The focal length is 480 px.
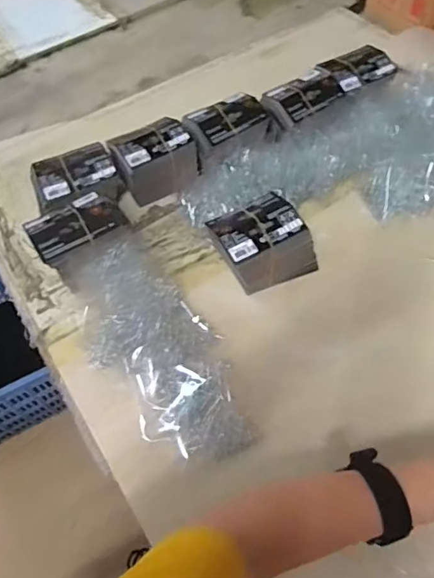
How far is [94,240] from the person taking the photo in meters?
0.56

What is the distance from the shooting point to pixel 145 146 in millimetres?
633

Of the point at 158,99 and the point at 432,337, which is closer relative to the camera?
the point at 432,337

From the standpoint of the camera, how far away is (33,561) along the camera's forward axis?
40.26 inches

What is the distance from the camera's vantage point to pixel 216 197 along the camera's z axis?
0.62 meters

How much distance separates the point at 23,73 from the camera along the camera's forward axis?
881 mm

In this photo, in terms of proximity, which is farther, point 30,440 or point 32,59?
point 30,440

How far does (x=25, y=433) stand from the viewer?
3.872ft

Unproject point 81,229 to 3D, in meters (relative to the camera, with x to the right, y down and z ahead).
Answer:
(-0.158, -0.069, 0.565)

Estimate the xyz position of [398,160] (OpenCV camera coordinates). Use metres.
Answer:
(0.245, -0.173, 0.649)

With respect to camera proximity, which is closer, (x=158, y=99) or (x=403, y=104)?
(x=403, y=104)

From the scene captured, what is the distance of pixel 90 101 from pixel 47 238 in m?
0.38

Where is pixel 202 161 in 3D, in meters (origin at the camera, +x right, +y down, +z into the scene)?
(-0.020, -0.176, 0.665)

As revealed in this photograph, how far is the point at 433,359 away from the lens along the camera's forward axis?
21.20 inches

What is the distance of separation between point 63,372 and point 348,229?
407mm

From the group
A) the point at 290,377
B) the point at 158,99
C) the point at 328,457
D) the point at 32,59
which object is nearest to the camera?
the point at 328,457

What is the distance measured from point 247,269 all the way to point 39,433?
2.826 ft

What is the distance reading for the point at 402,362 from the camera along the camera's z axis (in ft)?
1.79

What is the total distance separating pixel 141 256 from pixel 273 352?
19.1cm

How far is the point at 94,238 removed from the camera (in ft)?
1.85

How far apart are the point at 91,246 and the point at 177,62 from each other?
0.49 metres

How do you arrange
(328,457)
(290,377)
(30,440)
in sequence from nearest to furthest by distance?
(328,457) → (290,377) → (30,440)

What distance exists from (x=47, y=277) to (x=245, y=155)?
303mm
